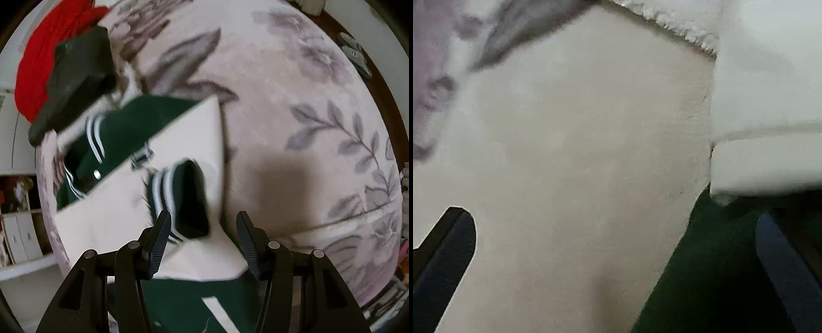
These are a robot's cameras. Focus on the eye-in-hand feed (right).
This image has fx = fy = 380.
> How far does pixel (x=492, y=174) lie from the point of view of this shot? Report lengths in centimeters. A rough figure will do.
28 cm
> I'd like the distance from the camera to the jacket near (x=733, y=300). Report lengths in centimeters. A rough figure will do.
13 cm
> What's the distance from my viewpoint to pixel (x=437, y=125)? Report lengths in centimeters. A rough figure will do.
36 cm
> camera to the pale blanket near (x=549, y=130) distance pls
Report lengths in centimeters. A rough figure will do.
26 cm
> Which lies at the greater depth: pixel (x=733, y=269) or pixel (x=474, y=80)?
pixel (x=474, y=80)
